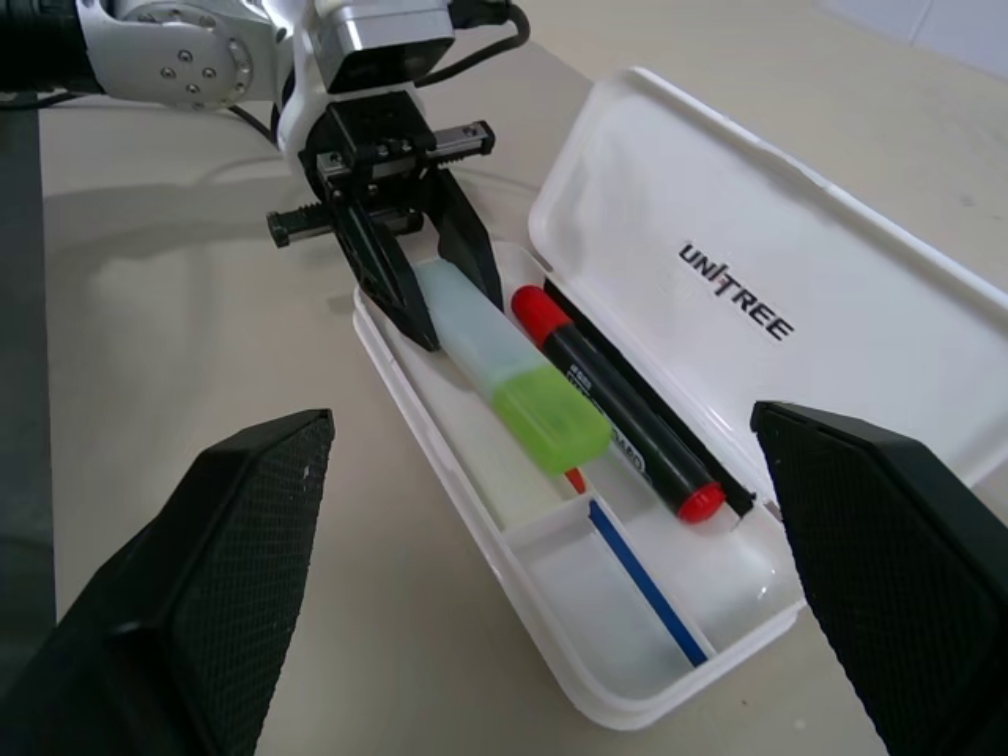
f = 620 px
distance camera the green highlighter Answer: 0.219 m
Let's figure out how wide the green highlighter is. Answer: 0.029 m
